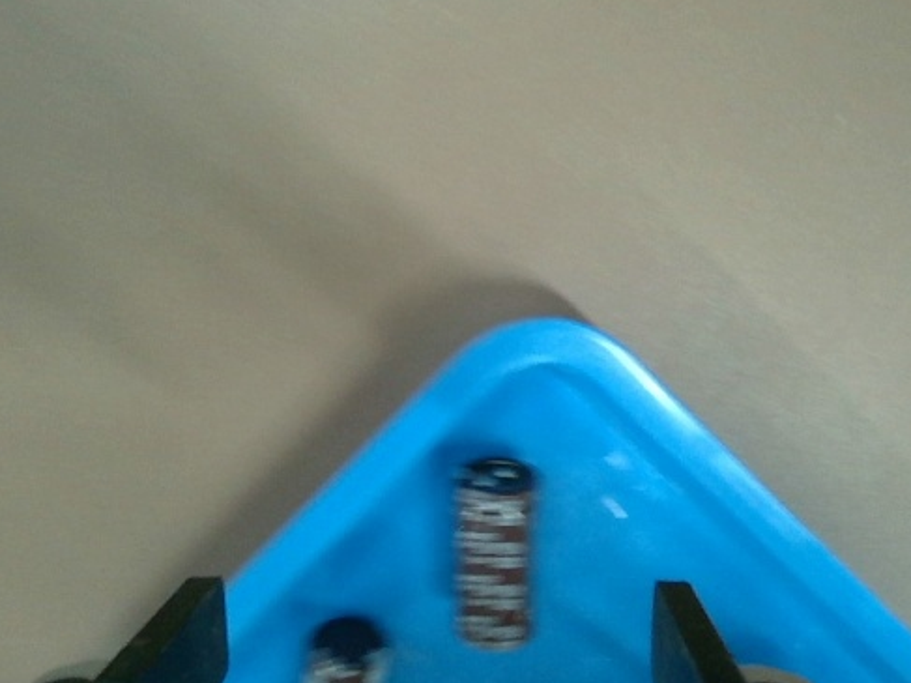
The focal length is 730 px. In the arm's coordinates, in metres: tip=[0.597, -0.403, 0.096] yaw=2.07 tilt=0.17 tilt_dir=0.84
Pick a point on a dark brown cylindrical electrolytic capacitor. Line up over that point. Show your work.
Dark brown cylindrical electrolytic capacitor: at (492, 487)
Where the gripper would land: (439, 454)
Gap right in the picture ≈ 0.017 m
Gap up in the picture ≈ -0.002 m
Picture right, in the arm's axes = (cos(yaw), sin(yaw)) = (cos(2.07), sin(2.07)) = (-0.479, 0.878)
Picture up, in the arm's axes = (-sin(yaw), cos(yaw)) = (-0.878, -0.479)
Move = gap right × picture right + gap up × picture up = 0.017 × (-0.479, 0.878) + (-0.002) × (-0.878, -0.479) = (-0.006, 0.016) m
Goal = tip + move = (0.597, -0.403) + (-0.006, 0.016) = (0.591, -0.387) m
Distance to move = √((-0.006)² + 0.016²) = 0.017 m
Lined up before moving (within 0.02 m)? 0.017 < 0.02, so yes
